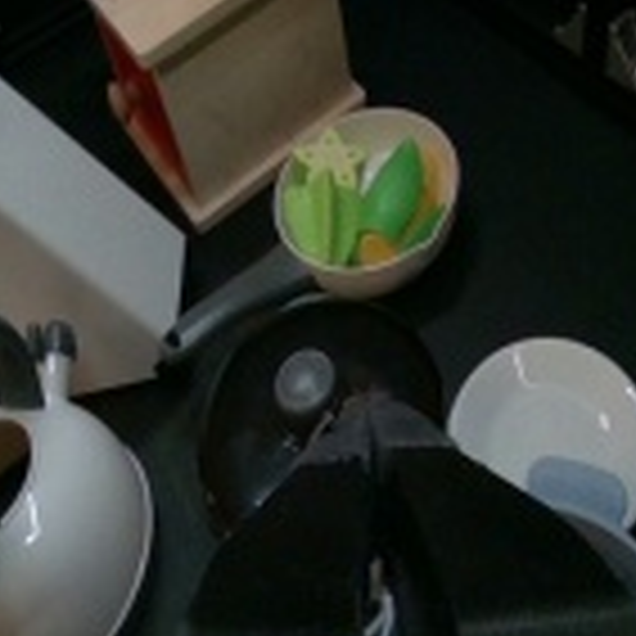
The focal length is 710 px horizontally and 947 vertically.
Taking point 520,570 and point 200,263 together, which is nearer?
point 520,570

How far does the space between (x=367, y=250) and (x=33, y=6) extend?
1.655 feet

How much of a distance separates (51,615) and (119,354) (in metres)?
0.128

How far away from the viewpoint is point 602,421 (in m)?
0.345

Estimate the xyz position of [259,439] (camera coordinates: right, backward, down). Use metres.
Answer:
(-0.030, -0.365, 0.047)

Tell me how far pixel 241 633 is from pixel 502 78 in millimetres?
504

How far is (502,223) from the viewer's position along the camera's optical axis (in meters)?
0.445

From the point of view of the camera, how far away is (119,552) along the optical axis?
33.6 cm

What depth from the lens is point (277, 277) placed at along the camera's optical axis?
42.5 centimetres

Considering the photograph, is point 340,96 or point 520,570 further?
point 340,96

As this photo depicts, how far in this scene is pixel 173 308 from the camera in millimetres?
430

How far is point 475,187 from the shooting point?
469mm

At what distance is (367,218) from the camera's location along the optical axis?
0.415 m

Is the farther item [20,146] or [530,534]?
[20,146]

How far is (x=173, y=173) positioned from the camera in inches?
20.26

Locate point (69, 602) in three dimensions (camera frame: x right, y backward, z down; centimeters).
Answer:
(-11.2, -32.0, 9.6)

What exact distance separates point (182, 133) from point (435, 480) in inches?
15.27

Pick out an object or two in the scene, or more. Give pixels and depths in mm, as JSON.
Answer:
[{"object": "small white dish", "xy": [557, 426], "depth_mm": 350}, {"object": "black pan", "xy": [322, 381], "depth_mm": 346}]
